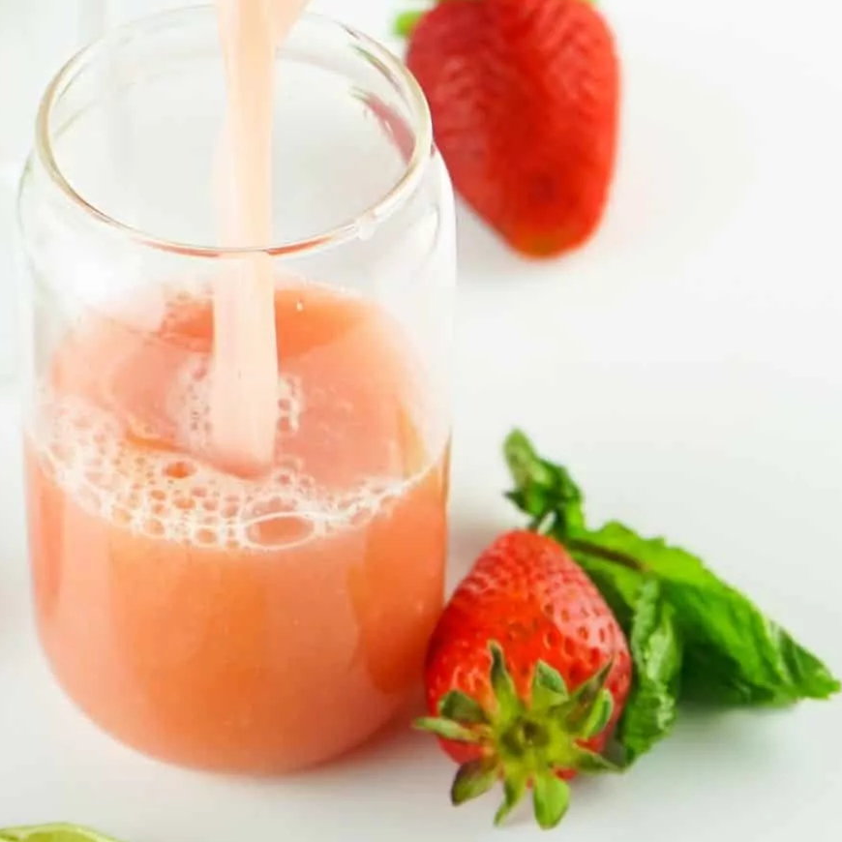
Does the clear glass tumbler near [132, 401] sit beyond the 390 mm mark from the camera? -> Yes
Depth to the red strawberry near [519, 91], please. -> 676 mm
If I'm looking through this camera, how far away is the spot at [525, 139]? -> 671 mm
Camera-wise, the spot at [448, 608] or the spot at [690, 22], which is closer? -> The spot at [448, 608]
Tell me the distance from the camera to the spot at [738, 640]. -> 560 mm
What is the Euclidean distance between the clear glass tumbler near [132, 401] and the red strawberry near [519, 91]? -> 154 mm
